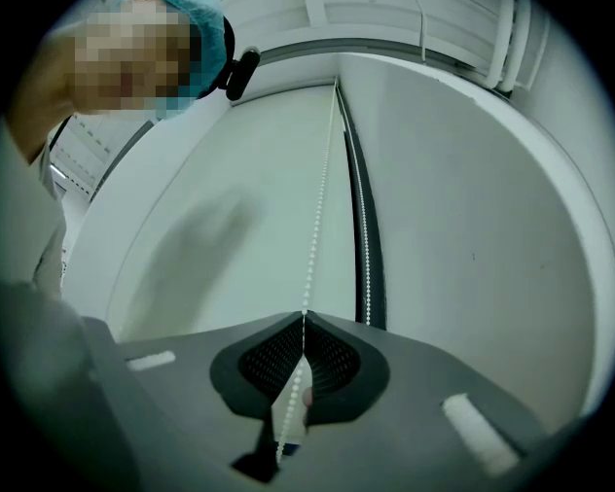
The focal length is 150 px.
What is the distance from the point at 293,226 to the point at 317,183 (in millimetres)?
127

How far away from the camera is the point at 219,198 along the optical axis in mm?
362

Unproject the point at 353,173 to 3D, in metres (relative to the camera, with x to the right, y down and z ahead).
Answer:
(0.111, -0.174, 0.324)

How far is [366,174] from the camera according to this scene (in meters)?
0.306

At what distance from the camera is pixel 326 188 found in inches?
12.91

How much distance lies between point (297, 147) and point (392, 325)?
0.497 metres

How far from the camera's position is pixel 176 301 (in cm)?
26.6

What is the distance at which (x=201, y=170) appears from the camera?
0.439 meters

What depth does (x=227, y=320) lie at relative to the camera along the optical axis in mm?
242

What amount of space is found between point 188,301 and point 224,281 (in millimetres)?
108

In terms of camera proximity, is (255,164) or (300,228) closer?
(300,228)

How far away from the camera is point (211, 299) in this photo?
25.9cm

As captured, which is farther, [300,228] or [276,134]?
[276,134]

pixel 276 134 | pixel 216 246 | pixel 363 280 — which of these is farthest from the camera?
pixel 276 134

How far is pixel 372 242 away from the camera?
246mm

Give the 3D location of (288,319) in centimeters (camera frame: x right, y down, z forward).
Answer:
(-1.3, 5.0, 9.4)

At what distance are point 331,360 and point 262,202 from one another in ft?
1.094
